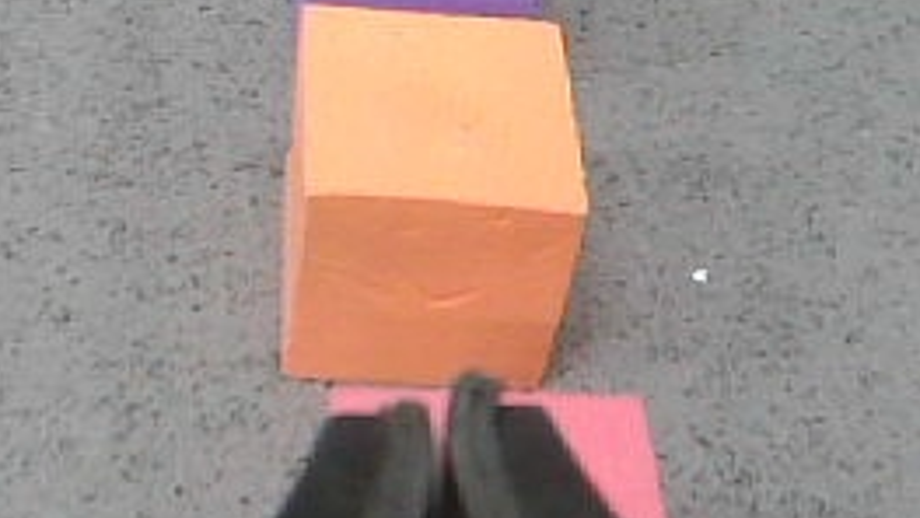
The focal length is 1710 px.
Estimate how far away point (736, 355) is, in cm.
41.1
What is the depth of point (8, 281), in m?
0.398
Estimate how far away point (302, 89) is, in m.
0.372
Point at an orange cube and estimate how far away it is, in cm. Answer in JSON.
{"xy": [435, 211], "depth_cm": 34.9}
